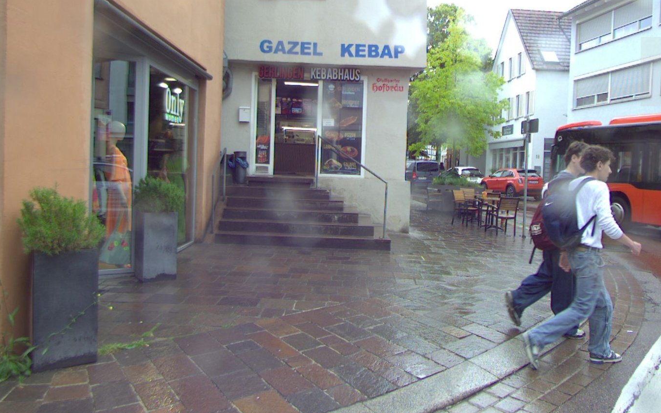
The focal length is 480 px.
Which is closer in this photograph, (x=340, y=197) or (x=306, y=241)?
(x=306, y=241)

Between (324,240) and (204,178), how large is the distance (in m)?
2.34

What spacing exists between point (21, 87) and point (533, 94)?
1137 inches

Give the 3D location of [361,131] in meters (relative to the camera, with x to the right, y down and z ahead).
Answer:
(0.68, -1.58, 10.36)

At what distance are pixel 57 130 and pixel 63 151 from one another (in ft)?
0.64

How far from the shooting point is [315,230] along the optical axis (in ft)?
27.6

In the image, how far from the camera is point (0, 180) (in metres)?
3.31

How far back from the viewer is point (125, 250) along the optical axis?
5.93 meters

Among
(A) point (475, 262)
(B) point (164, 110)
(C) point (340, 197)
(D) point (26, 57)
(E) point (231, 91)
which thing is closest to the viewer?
(D) point (26, 57)

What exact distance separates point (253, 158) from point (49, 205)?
7.24 m

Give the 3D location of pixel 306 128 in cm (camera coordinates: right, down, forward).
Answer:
(-72, -230, 1452)

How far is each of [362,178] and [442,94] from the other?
286 inches

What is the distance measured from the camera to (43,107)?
3735 millimetres

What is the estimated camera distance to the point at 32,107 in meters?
3.62

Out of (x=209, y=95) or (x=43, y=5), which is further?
(x=209, y=95)

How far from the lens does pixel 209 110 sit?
27.7ft

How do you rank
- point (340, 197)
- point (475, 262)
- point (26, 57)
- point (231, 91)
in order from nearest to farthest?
point (26, 57) → point (475, 262) → point (340, 197) → point (231, 91)

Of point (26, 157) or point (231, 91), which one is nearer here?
point (26, 157)

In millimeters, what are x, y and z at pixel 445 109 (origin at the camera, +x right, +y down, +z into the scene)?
(3765, -3049, 15422)

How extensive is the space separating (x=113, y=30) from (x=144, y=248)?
239 centimetres

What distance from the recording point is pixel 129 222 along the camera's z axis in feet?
19.6

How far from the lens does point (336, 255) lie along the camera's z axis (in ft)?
27.0

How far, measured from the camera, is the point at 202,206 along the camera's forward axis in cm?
835
